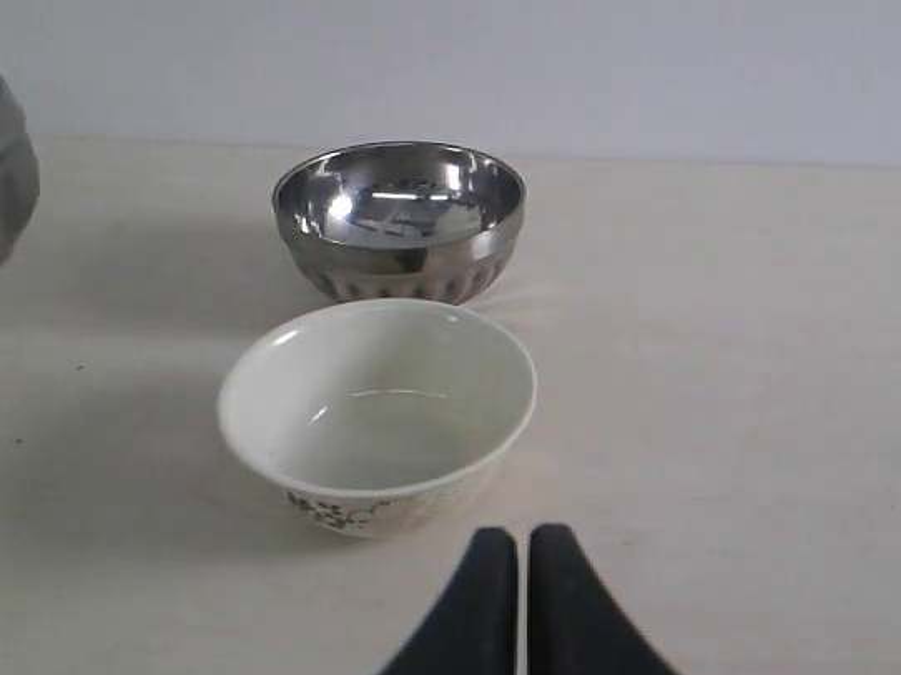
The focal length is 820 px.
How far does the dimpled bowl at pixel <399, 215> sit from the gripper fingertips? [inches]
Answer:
That's about 15.7 in.
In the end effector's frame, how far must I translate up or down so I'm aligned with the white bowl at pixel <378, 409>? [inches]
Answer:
It's 3.4 in down.
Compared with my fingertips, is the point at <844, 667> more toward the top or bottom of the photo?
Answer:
The point at <844, 667> is closer to the bottom edge than the fingertips.
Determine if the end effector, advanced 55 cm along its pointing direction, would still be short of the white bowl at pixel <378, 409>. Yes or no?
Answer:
No.
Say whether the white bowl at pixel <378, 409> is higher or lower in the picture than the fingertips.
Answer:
In the picture, the white bowl at pixel <378, 409> appears higher than the fingertips.
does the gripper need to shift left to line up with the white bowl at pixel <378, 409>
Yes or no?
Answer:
Yes.
